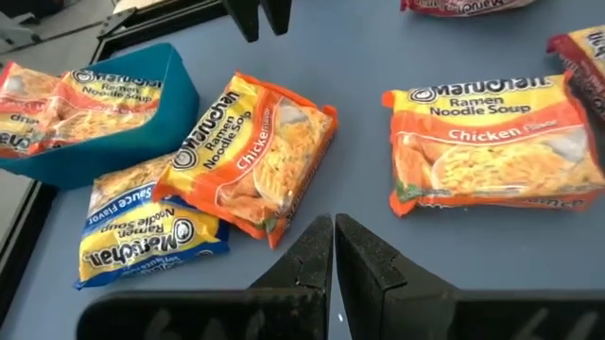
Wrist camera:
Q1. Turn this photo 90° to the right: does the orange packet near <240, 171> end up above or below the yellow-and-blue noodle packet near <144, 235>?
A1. Below

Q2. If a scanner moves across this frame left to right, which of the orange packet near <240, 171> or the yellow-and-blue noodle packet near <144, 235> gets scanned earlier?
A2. The yellow-and-blue noodle packet

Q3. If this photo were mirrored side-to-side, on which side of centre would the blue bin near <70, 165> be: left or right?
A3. Right

